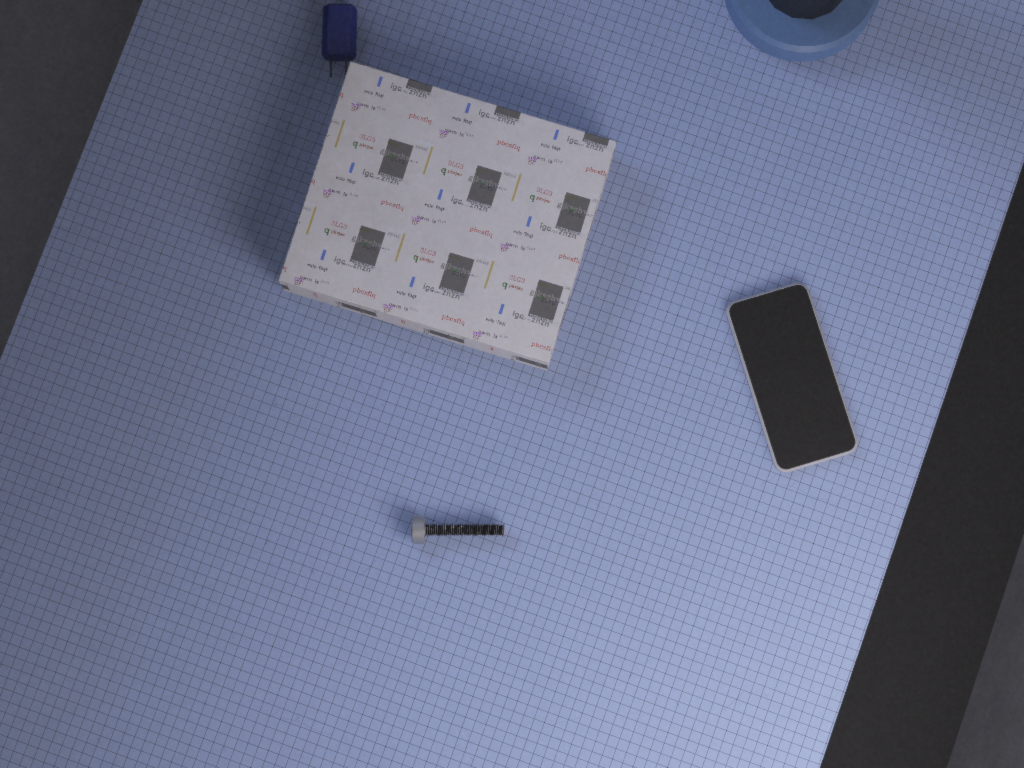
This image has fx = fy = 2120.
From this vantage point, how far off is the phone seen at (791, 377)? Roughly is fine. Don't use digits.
six feet
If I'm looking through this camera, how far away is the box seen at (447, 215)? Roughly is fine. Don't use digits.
six feet
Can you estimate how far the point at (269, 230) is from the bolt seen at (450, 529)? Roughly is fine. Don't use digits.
one foot
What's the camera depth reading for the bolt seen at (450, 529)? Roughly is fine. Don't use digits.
six feet
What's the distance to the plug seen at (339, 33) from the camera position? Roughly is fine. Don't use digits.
six feet
